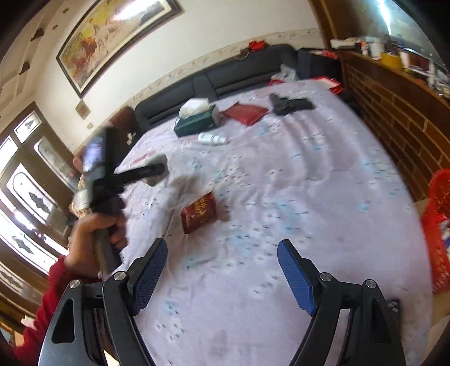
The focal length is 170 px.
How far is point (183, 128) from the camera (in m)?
0.512
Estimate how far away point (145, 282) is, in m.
0.082
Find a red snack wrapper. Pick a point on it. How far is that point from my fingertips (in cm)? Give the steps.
Where the fingertips would meet: at (223, 242), depth ≈ 12.9 cm
Red snack wrapper: at (200, 212), depth ≈ 26.6 cm
Ahead = object depth - fingertip depth = 26.6 - 12.9 = 13.7 cm
Right of the fingertips ≈ -3.5 cm
Down from the fingertips ≈ -0.8 cm
Distance = √(ahead² + right² + down²) = √(13.7² + (-3.5)² + (-0.8)²) = 14.2 cm
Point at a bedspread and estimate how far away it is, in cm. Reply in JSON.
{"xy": [309, 183], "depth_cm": 24.6}
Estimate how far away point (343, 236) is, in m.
0.175
